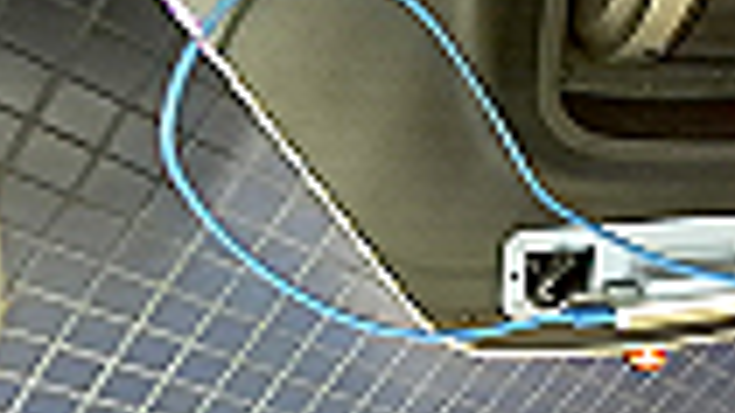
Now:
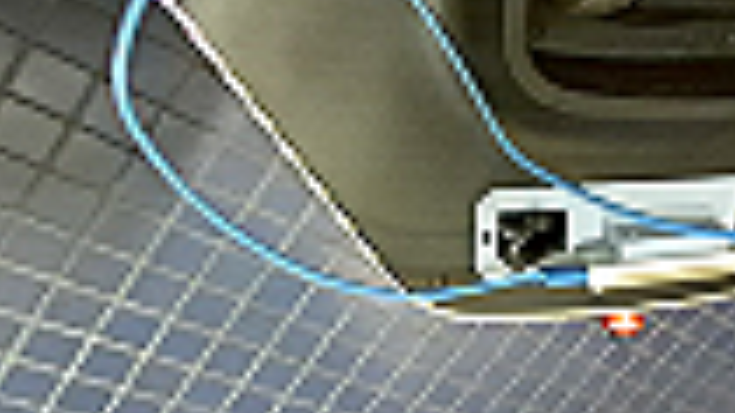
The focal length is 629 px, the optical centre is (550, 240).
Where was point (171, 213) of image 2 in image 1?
[192, 241]
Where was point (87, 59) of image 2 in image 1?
[111, 87]
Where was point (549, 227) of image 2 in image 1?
[576, 267]
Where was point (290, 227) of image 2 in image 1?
[310, 254]
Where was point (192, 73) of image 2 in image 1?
[218, 101]
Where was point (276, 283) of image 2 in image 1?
[295, 307]
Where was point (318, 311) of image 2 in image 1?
[332, 339]
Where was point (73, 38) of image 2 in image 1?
[103, 69]
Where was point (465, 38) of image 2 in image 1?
[499, 87]
